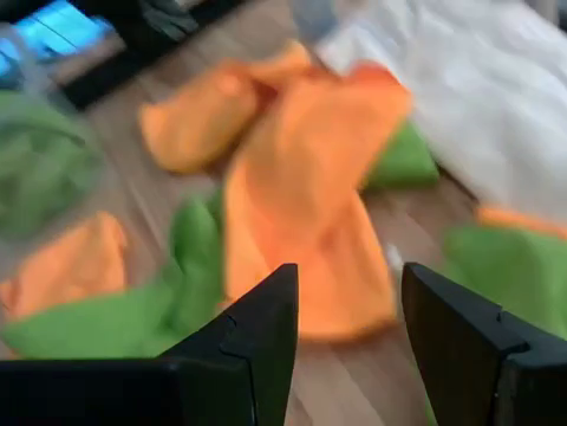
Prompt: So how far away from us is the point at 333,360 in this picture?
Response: Approximately 0.316 metres.

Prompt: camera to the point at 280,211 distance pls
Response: Roughly 0.368 metres from the viewpoint.

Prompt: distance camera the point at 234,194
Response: I'd say 0.392 metres.

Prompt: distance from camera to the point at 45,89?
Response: It's 0.427 metres away.

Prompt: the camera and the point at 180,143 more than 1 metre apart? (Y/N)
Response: N.

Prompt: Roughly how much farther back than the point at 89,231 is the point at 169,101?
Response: The point at 169,101 sits 0.088 metres further back.

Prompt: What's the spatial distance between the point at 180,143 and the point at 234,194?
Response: ~0.135 metres

